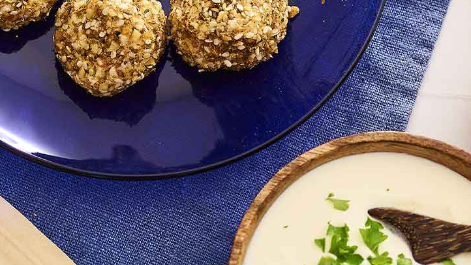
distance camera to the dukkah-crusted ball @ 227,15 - 40 centimetres.
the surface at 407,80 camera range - 47 centimetres.
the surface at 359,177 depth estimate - 41 centimetres.
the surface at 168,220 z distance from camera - 46 centimetres.
